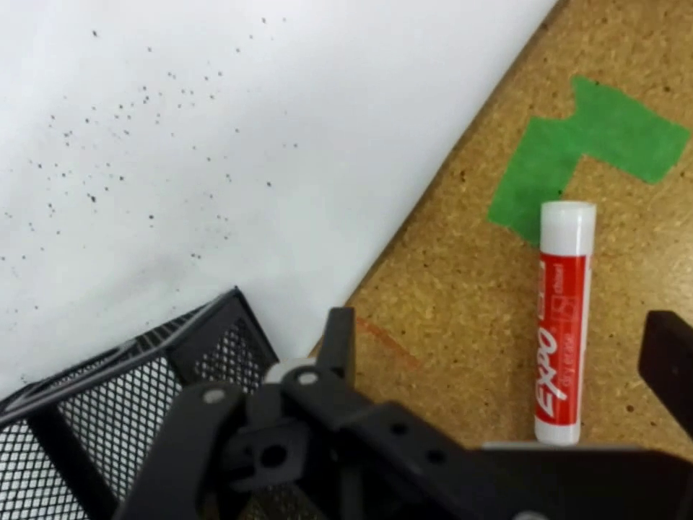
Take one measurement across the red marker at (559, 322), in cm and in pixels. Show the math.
Real size ~ 1.6 cm
Edges: (538, 322), (587, 324)
Size in the image = sqrt((587 - 538)**2 + (324 - 322)**2) = 49 px
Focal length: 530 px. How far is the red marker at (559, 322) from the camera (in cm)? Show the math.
Distance = focal length * real size / size in the image = 530 * 1.6 / 49 = 17.3 cm
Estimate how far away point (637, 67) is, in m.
0.175
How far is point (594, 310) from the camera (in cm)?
19.8
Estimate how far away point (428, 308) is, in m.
0.198
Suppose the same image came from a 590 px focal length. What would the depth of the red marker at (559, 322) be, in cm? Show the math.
Distance = focal length * real size / size in the image = 590 * 1.6 / 49 = 19.3 cm
